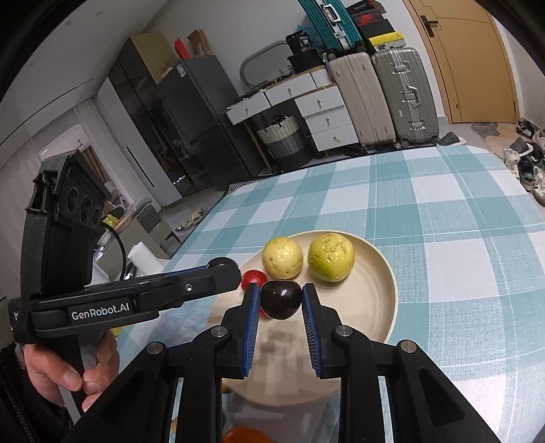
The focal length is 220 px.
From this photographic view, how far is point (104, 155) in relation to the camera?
274.4 centimetres

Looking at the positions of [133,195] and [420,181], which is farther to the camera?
[133,195]

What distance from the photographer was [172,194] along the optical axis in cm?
328.9

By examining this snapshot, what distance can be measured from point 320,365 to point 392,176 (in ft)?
1.195

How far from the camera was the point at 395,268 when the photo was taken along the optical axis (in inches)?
7.80

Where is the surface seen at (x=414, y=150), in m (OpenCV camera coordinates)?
(0.305, -0.162, 0.377)

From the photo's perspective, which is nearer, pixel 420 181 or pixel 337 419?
pixel 337 419

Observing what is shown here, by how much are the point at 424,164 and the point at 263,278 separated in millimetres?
357

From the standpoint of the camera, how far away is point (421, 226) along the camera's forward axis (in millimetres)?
223

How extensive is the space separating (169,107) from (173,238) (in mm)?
1523

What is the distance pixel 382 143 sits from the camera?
4.952 ft

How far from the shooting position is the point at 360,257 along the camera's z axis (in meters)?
0.214

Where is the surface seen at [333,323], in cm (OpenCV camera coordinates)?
(2.6, 4.4, 8.3)

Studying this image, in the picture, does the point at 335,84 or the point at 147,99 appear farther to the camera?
the point at 147,99

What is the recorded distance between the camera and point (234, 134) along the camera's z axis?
2.036m

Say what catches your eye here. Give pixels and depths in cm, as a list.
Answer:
- guavas (282,256): 23.0 cm
- plate (371,293): 18.3 cm

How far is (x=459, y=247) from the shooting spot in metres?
0.173

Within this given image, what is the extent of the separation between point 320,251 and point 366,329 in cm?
8.7
